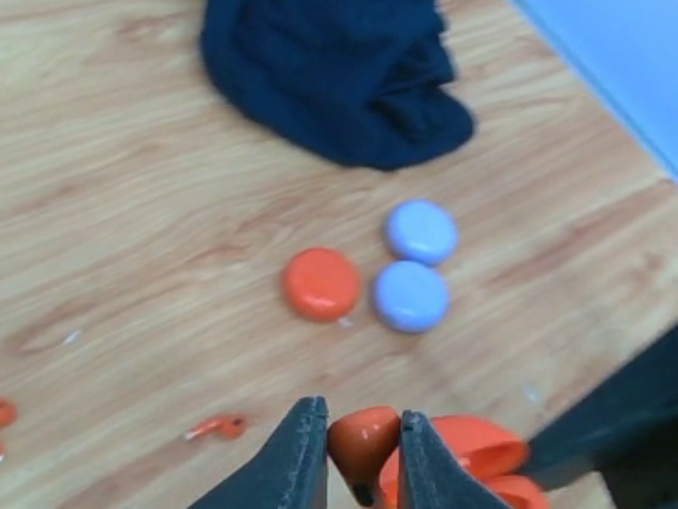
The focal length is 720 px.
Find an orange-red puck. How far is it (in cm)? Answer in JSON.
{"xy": [320, 278], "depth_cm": 44.5}
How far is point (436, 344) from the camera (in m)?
0.475
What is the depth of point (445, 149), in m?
0.547
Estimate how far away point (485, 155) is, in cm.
58.1
